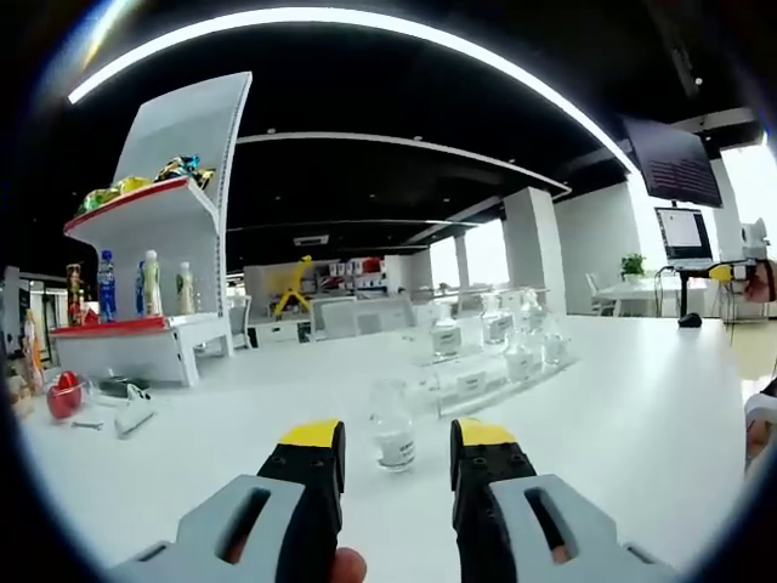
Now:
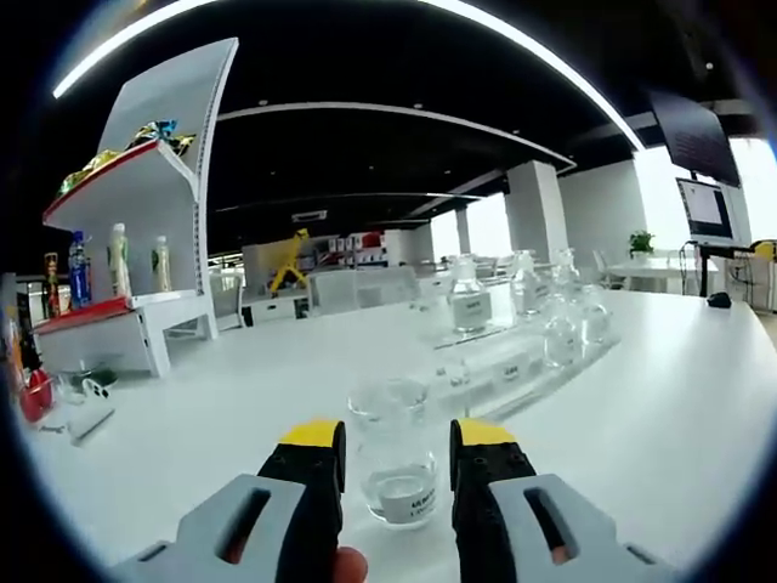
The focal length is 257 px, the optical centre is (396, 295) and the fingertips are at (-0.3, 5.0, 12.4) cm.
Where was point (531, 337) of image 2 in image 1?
[493, 359]
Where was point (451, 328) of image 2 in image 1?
[430, 352]
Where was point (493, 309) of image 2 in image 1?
[463, 339]
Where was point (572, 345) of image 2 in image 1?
[526, 365]
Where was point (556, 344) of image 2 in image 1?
[511, 364]
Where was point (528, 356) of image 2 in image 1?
[489, 373]
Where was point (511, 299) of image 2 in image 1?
[481, 330]
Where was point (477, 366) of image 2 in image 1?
[448, 379]
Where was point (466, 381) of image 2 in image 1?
[440, 389]
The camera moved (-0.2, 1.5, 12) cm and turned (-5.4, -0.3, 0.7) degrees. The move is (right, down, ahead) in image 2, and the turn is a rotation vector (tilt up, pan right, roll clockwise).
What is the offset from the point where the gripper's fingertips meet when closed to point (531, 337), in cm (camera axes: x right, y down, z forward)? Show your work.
Match in image 1: (493, 359)
Lens distortion: too large to triangulate
Depth by eye: about 26.3 cm
Right of the camera: about 15.4 cm
Down from the camera: about 4.7 cm
Offset = (right, down, depth) - fingertips = (15.4, 4.7, 26.3) - (-0.3, 5.0, 12.4) = (15.7, -0.3, 13.9) cm
Would closing now pinch that exact spot? no
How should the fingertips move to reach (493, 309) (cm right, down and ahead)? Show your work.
Match in image 1: (463, 339)
Lens distortion: small
With the camera's turn undone = (463, 339) rotated by (5.4, 0.3, -0.7) degrees = (464, 314)
Shift in x = 464 - 493 = -29 px
Pixels from centre = 464 - 396 = 68 px
Depth = (focal length * move right - pixels from centre * move ahead) / shift = (257 * (-0.2) - 68 * 12) / (-29) = (-51.4 - 816) / (-29) = -867.4 / (-29) = 29.9 cm
Right of the camera: about 11.8 cm
Down from the camera: about 1.6 cm
Offset = (right, down, depth) - fingertips = (11.8, 1.6, 29.9) - (-0.3, 5.0, 12.4) = (12.1, -3.4, 17.5) cm
Would closing now pinch that exact spot? no
